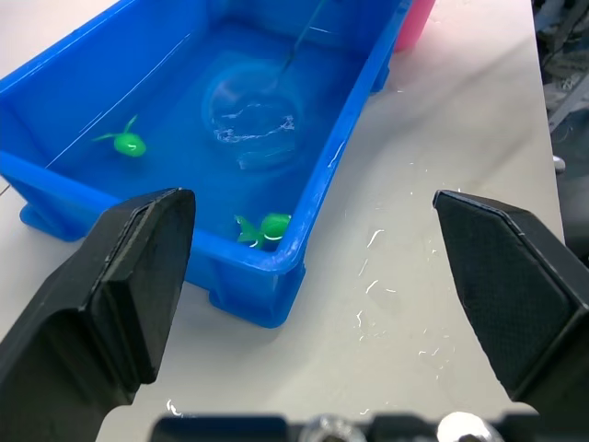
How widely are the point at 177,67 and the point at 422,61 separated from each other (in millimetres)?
264

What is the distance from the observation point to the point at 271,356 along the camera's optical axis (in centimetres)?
21.1

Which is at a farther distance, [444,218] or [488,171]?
[488,171]

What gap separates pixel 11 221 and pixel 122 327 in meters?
0.240

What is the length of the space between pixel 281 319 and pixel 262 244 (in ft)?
0.168

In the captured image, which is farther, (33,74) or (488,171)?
(488,171)

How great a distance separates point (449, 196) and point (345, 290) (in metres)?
0.157

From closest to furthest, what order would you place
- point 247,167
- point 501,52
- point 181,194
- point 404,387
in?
point 181,194 < point 404,387 < point 247,167 < point 501,52

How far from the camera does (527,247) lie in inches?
2.51

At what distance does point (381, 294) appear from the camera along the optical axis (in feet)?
0.783

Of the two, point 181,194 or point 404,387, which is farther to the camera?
point 404,387

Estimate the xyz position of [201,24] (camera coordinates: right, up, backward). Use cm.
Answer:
(-8.7, 18.5, -33.8)

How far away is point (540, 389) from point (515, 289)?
18 millimetres

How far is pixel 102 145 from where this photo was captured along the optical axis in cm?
26.7

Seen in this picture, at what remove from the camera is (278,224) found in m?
0.242

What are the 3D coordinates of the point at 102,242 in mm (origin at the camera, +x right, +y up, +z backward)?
(-33, -4, -63)

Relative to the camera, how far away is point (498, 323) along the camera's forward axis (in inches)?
2.80

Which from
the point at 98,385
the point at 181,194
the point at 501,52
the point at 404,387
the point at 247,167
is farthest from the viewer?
the point at 501,52

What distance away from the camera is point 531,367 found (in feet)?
0.206

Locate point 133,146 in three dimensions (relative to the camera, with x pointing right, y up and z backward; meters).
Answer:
(-0.112, 0.051, -0.251)

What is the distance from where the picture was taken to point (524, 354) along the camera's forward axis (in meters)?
0.064

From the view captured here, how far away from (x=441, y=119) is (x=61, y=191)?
31.8 centimetres

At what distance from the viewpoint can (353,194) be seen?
283mm
